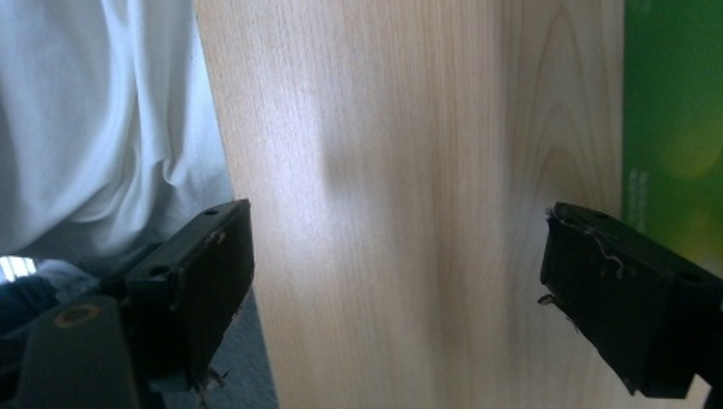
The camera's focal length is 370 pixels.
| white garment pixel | [104, 128] |
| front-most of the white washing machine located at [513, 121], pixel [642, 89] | not found |
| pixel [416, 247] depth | 15 centimeters |
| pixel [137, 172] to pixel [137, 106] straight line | 4 centimeters |
